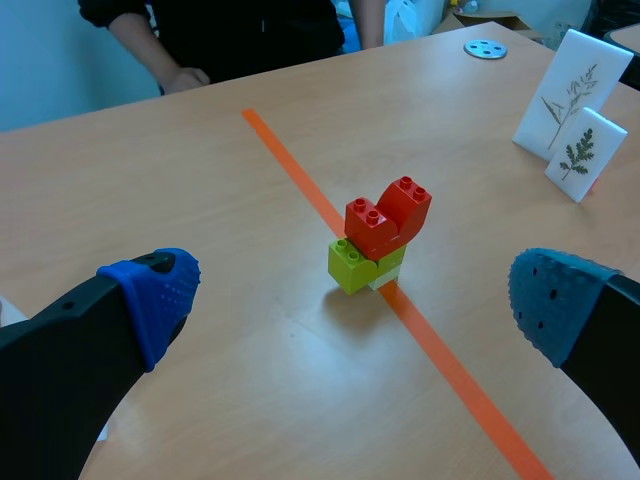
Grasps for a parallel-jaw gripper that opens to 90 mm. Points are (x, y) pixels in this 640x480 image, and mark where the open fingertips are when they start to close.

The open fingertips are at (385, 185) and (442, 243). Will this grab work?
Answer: Yes

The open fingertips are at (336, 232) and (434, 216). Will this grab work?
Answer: Yes

